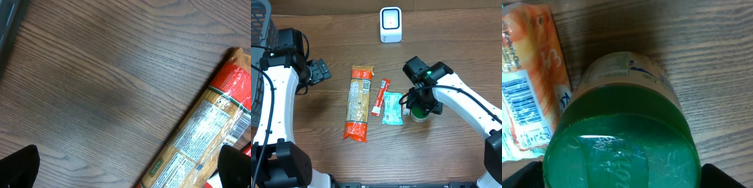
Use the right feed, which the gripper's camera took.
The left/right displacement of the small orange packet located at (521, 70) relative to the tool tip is 1.9 inches left.
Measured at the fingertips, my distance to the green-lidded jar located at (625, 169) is 0.3 inches.
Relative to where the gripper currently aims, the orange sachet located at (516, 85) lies 2.1 inches left and 1.1 inches up.
